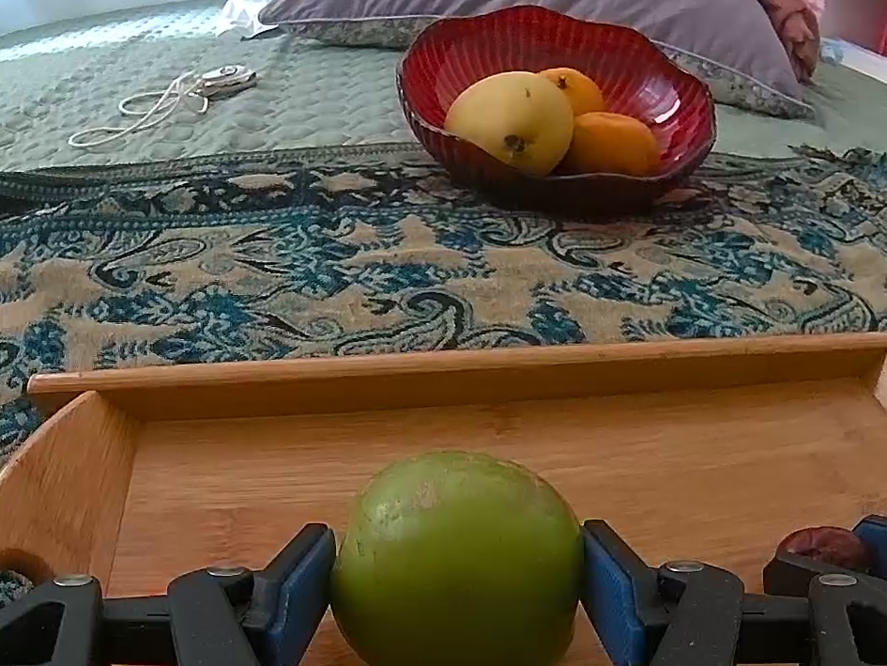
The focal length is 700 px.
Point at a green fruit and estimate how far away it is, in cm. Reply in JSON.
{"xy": [460, 561], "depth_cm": 12.5}
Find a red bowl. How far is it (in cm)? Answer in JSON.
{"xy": [454, 52], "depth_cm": 46.8}
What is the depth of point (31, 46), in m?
1.02
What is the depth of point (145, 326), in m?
0.28
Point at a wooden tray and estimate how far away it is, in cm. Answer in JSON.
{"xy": [705, 446], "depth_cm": 23.9}
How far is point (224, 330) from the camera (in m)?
0.29
